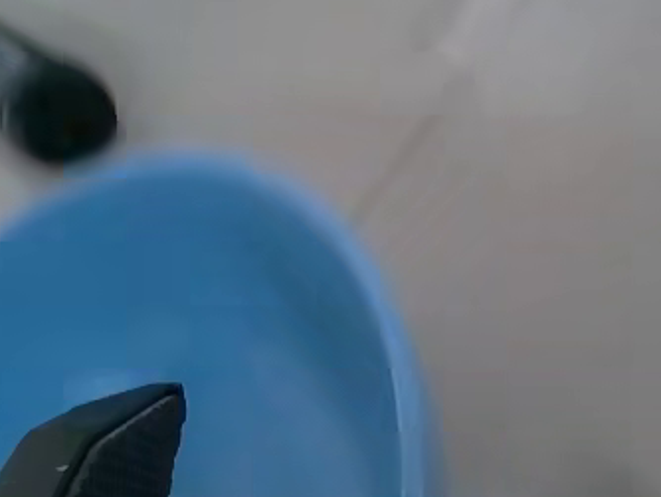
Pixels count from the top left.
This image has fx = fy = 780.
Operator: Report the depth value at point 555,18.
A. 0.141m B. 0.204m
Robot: B
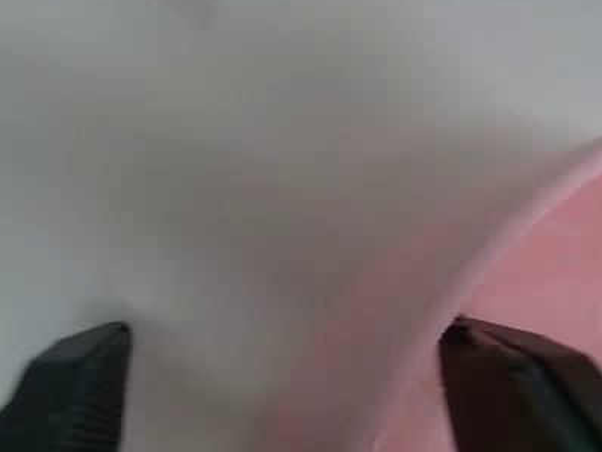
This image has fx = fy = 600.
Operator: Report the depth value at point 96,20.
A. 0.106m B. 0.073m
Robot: A
